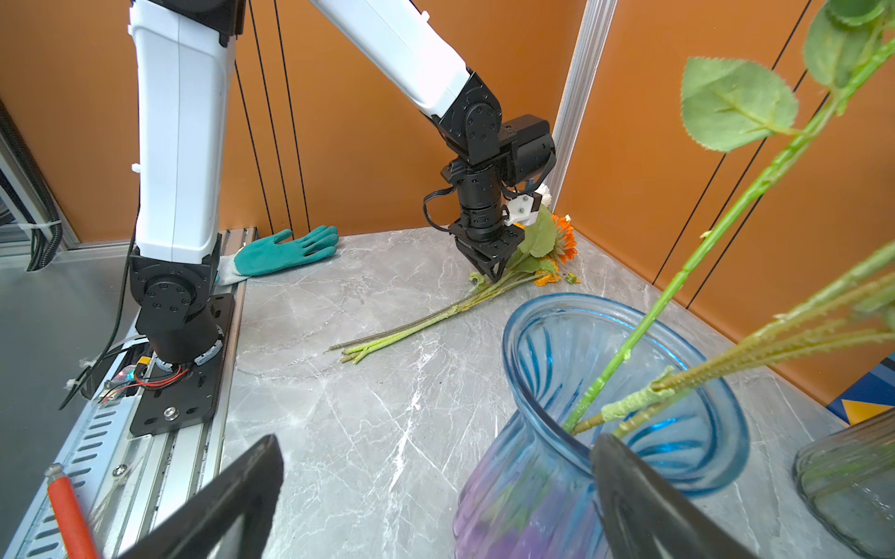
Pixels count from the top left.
Along the gripper's forward direction, how far do the fingertips have left to the vase at x=526, y=509? [m] Just the number.
0.038
how much left or right till im lined up with the vase at x=526, y=509
[m] Just the number. Count right as positive.
+0.048
In the wrist-mounted camera's picture, how far above or below the tool's aim does the vase at x=526, y=509 appear? [m] Just the number. Positive means up.
-0.098
